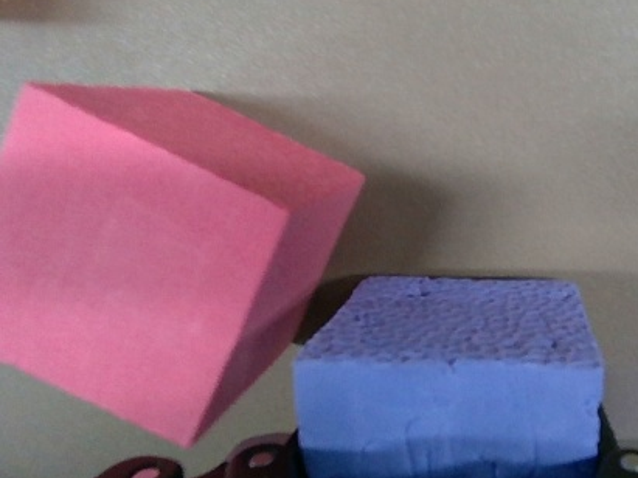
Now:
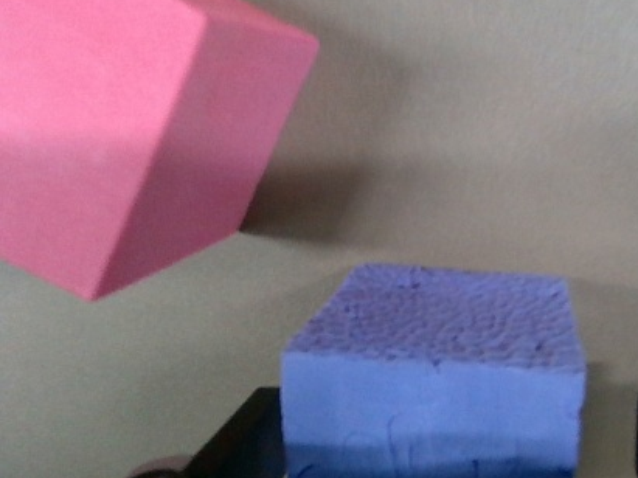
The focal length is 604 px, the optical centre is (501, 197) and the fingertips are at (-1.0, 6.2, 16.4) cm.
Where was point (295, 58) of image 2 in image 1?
[345, 199]
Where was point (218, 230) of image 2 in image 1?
[279, 349]
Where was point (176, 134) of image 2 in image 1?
[259, 302]
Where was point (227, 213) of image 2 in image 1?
[286, 335]
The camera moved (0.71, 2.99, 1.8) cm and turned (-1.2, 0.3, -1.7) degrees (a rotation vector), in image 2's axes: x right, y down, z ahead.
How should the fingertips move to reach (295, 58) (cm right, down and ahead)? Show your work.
Match in image 1: (345, 199)
Lens distortion: small
Corrected for the turn = (345, 199) rotated by (1.2, -0.3, 1.7) degrees = (342, 182)
Disparity in y = 182 - 58 = 124 px
Pixels from centre = 182 - 197 = -15 px
Depth = (focal length * move down - pixels from centre * move ahead) / disparity = (604 * 2.99 - (-15) * 1.8) / 124 = (1805.96 - (-27)) / 124 = 1832.96 / 124 = 14.8 cm
Right of the camera = (x - centre x) * depth / focal length = (295 - 501) * 14.8 / 604 = -5.0 cm
Down from the camera = (y - centre y) * depth / focal length = (58 - 197) * 14.8 / 604 = -3.4 cm
Offset = (right, down, depth) - fingertips = (-5.0, -3.4, 14.8) - (-1.0, 6.2, 16.4) = (-4.0, -9.6, -1.6) cm
Between the fingers? no
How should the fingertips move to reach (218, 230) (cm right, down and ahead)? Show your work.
Match in image 1: (279, 349)
Lens distortion: small
Corrected for the turn = (279, 349) rotated by (1.2, -0.3, 1.7) degrees = (272, 329)
Disparity in y = 329 - 230 = 99 px
Pixels from centre = 329 - 197 = 132 px
Depth = (focal length * move down - pixels from centre * move ahead) / disparity = (604 * 2.99 - 132 * 1.8) / 99 = (1805.96 - 237.6) / 99 = 1568.36 / 99 = 15.8 cm
Right of the camera = (x - centre x) * depth / focal length = (218 - 501) * 15.8 / 604 = -7.4 cm
Down from the camera = (y - centre y) * depth / focal length = (230 - 197) * 15.8 / 604 = 0.9 cm
Offset = (right, down, depth) - fingertips = (-7.4, 0.9, 15.8) - (-1.0, 6.2, 16.4) = (-6.4, -5.3, -0.6) cm
Between the fingers? no
